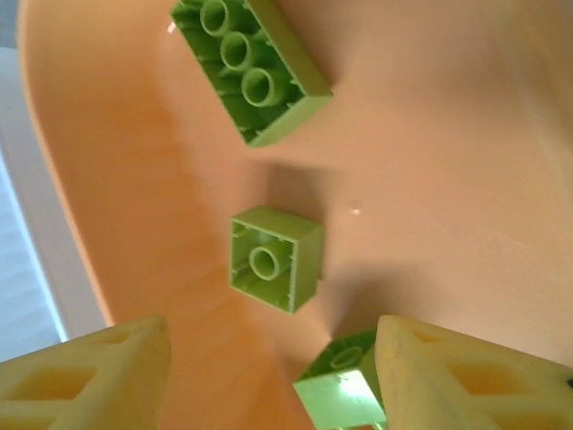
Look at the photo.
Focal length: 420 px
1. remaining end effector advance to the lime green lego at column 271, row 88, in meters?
0.07 m
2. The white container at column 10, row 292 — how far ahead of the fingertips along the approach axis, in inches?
7 in
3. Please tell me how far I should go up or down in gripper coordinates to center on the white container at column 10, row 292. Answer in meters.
Down by 0.14 m
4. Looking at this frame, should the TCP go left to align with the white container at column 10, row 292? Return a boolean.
True
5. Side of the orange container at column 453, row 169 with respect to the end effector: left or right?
Right
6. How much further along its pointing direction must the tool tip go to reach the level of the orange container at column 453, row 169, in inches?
2 in
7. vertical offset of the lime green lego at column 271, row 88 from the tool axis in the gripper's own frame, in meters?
Up by 0.04 m
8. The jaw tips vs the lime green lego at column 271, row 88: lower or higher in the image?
Lower
